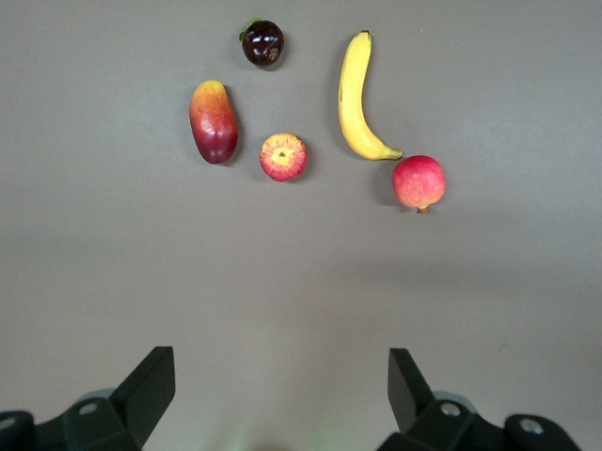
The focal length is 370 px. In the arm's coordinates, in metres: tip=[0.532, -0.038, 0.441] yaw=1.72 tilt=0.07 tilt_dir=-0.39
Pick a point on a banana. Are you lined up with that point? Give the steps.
Banana: pixel (360, 138)
Going straight down, the gripper lands at: (308, 226)
Error right in the picture ≈ 0.082 m
Error up in the picture ≈ 0.137 m
Picture right, in the arm's axes = (cos(yaw), sin(yaw)) = (cos(1.72), sin(1.72)) = (-0.149, 0.989)
Picture up, in the arm's axes = (-sin(yaw), cos(yaw)) = (-0.989, -0.149)
Move = error right * picture right + error up * picture up = 0.082 * (-0.149, 0.989) + 0.137 * (-0.989, -0.149) = (-0.148, 0.061) m
Goal = tip + move = (0.532, -0.038) + (-0.148, 0.061) = (0.384, 0.023) m
Distance to move = sqrt((-0.148)^2 + 0.061^2) = 0.160 m
Lined up (within 0.02 m)? 0.160 >= 0.02, so no
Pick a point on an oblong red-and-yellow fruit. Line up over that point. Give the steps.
Oblong red-and-yellow fruit: pixel (213, 124)
Going straight down, the gripper lands at: (308, 226)
Error right in the picture ≈ -0.132 m
Error up in the picture ≈ 0.160 m
Picture right, in the arm's axes = (cos(yaw), sin(yaw)) = (cos(1.72), sin(1.72)) = (-0.149, 0.989)
Picture up, in the arm's axes = (-sin(yaw), cos(yaw)) = (-0.989, -0.149)
Move = error right * picture right + error up * picture up = -0.132 * (-0.149, 0.989) + 0.160 * (-0.989, -0.149) = (-0.139, -0.154) m
Goal = tip + move = (0.532, -0.038) + (-0.139, -0.154) = (0.393, -0.192) m
Distance to move = sqrt((-0.139)^2 + (-0.154)^2) = 0.207 m
Lined up to begin with (within 0.02 m)? 0.207 >= 0.02, so no
